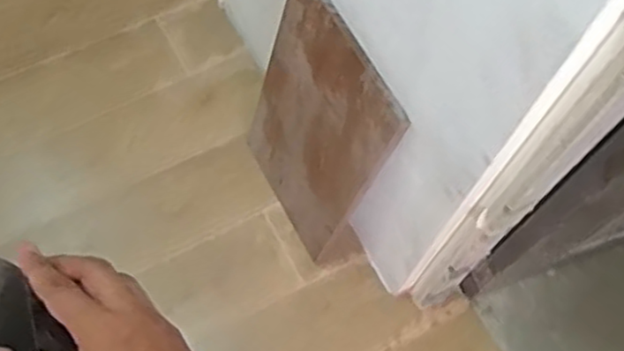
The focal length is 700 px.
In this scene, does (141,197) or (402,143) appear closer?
(402,143)

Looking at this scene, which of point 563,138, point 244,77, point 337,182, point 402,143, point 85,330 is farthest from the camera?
point 244,77

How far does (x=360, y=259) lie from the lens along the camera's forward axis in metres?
1.581

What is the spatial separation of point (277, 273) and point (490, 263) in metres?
0.475

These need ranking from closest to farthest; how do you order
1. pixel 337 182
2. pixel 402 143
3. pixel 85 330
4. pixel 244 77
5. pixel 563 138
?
1. pixel 85 330
2. pixel 563 138
3. pixel 402 143
4. pixel 337 182
5. pixel 244 77

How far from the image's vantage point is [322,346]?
1510 mm

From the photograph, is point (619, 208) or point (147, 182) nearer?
point (619, 208)

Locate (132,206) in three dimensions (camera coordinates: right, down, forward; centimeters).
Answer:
(-41.5, 7.3, 162.0)

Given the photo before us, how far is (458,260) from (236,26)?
2.787 feet

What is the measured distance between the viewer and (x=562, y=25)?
651mm

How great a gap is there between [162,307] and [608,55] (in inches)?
44.78

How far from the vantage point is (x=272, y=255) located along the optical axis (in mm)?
1574

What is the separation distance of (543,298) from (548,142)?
0.871 metres

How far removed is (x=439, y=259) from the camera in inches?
51.04

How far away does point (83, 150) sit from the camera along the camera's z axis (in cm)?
168.0

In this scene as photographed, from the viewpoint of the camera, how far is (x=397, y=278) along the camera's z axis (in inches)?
59.34

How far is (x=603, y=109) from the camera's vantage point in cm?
71.2

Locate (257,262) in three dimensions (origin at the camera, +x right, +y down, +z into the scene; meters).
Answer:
(-0.122, 0.195, 1.569)

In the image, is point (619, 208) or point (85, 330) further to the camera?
point (619, 208)

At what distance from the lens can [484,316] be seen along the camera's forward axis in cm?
156.5

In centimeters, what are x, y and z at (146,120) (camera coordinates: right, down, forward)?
(-40.5, -13.6, 171.1)

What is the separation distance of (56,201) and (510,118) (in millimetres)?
1169

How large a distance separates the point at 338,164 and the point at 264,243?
372 mm
